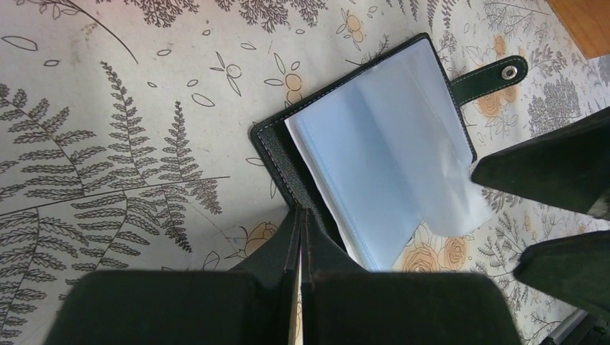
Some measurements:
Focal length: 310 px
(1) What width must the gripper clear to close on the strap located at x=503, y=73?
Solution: 0.019 m
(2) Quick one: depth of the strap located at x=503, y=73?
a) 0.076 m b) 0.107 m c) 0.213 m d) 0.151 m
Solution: c) 0.213 m
